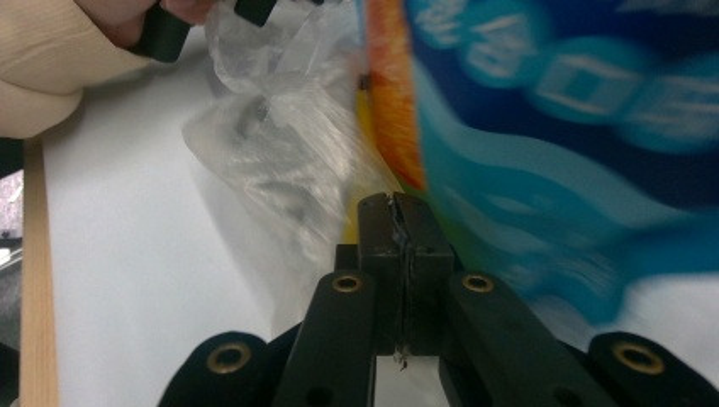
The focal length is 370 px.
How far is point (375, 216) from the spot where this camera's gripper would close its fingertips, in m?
0.022

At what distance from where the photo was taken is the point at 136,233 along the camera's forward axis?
0.592 feet

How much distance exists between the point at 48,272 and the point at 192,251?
0.073 metres

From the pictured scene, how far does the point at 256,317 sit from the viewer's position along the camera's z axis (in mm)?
145

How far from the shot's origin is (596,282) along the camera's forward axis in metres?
0.090

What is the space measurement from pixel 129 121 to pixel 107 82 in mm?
52

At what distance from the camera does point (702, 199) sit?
0.062m

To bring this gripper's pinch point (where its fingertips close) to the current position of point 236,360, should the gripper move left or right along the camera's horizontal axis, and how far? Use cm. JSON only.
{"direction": "left", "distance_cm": 2.8}

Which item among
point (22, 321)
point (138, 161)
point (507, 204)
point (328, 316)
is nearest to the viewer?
point (328, 316)

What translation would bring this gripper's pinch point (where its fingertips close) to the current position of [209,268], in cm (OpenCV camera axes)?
(-7.6, 2.3, 5.2)

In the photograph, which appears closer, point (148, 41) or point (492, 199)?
point (492, 199)

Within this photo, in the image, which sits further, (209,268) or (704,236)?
(209,268)

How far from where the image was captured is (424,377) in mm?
113

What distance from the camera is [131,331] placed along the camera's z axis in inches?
6.03

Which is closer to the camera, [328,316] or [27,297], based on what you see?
[328,316]

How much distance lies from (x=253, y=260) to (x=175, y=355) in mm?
47

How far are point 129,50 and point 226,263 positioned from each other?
5.61 inches

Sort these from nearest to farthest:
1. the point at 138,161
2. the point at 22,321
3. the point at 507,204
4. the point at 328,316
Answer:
the point at 328,316 < the point at 507,204 < the point at 22,321 < the point at 138,161

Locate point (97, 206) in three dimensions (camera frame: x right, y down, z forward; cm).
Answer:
(-13.8, 0.1, 19.4)

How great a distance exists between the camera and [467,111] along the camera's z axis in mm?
80

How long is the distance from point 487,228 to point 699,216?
1.76 inches

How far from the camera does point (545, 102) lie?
0.216 ft

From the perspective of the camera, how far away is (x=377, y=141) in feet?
0.369

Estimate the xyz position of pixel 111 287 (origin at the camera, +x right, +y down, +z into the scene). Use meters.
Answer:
(-0.112, 0.038, 0.166)

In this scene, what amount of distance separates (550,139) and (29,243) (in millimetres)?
238

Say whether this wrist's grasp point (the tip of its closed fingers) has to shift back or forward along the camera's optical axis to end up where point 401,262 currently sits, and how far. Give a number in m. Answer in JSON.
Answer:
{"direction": "back", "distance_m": 0.036}

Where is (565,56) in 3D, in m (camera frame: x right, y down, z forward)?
(0.033, -0.023, 0.058)
